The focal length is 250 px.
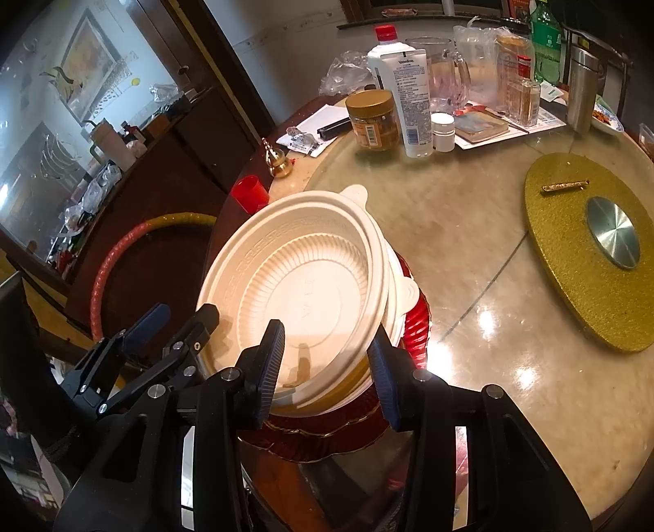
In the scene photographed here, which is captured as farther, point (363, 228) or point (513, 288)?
point (513, 288)

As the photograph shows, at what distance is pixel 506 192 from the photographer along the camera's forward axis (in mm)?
273

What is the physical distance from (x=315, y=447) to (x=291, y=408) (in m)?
0.059

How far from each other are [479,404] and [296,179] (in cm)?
42.6

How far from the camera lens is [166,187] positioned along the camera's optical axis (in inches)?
34.92

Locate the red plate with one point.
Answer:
(327, 438)

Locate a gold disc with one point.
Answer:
(572, 253)

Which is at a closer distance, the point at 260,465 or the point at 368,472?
the point at 368,472

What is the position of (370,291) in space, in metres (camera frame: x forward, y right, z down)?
(0.131, 0.025, 0.012)

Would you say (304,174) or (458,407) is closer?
(458,407)

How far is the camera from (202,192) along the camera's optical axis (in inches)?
41.85

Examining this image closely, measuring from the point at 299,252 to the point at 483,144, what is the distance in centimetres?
32.7

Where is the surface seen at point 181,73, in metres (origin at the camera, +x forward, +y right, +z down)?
(0.895, -0.774, -1.050)

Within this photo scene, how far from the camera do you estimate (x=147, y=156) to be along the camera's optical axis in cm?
77.6

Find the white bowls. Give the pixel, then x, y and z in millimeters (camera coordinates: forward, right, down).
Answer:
[302, 286], at (202, -17, 15)

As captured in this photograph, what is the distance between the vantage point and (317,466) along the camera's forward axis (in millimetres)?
194

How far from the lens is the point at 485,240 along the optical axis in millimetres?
256

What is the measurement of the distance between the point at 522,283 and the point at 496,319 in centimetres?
5.6

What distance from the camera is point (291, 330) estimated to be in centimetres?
18.8

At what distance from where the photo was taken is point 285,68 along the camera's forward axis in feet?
4.128
